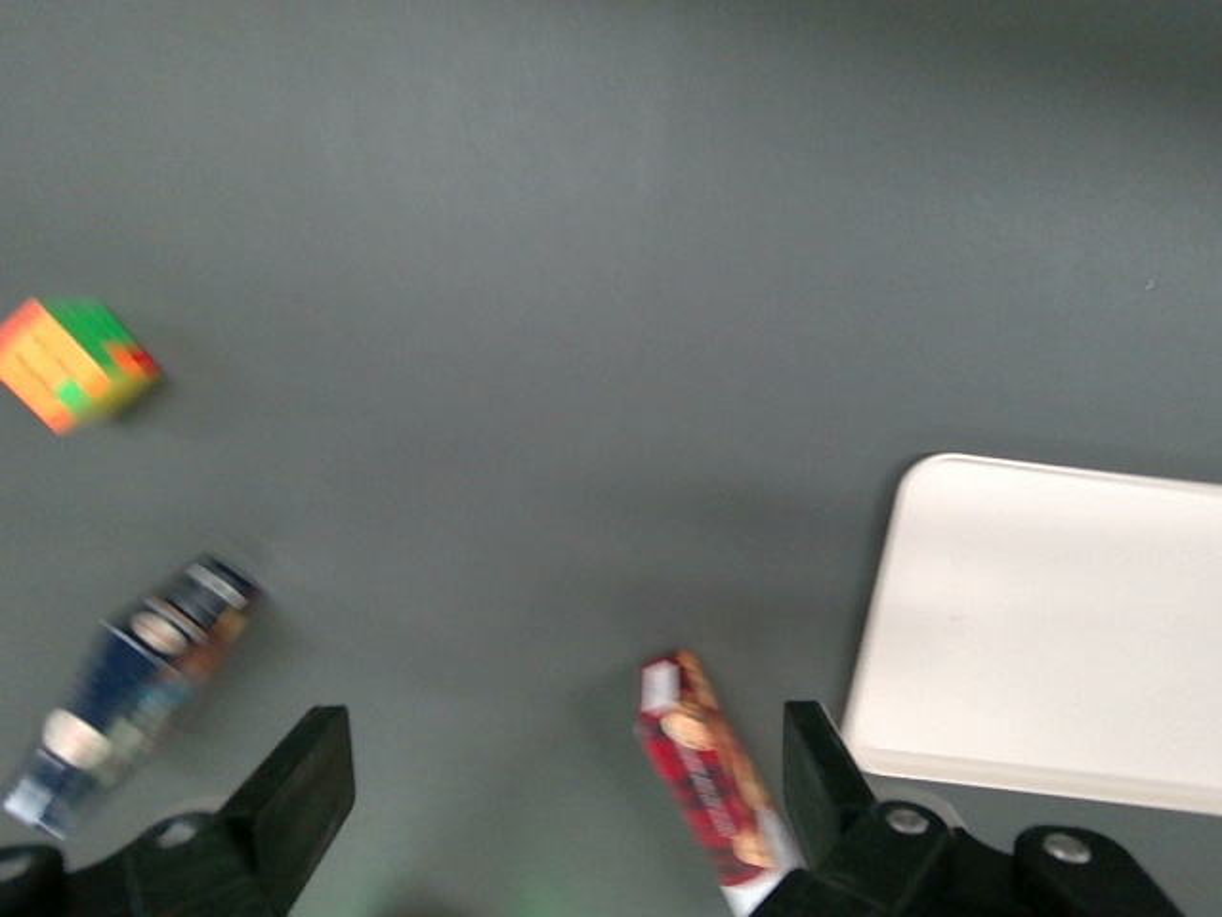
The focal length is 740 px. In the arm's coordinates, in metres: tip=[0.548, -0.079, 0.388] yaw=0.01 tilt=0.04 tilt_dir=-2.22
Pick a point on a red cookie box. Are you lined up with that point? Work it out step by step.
Red cookie box: at (716, 791)
Going straight down, the gripper lands at: (610, 434)
Offset right in the image ≈ 0.073 m
Offset up in the image ≈ -0.241 m
Image right, in the arm's axes = (cos(yaw), sin(yaw)) = (cos(0.01), sin(0.01)) = (1.000, 0.010)
Image up, in the arm's axes = (-sin(yaw), cos(yaw)) = (-0.010, 1.000)
Move = offset right × image right + offset up × image up = 0.073 × (1.000, 0.010) + (-0.241) × (-0.010, 1.000) = (0.075, -0.240) m
Target = tip + move = (0.548, -0.079) + (0.075, -0.240) = (0.623, -0.319) m
Length of the move = √(0.075² + (-0.240)²) = 0.251 m
Lined up (within 0.02 m)? 0.251 ≥ 0.02, so no
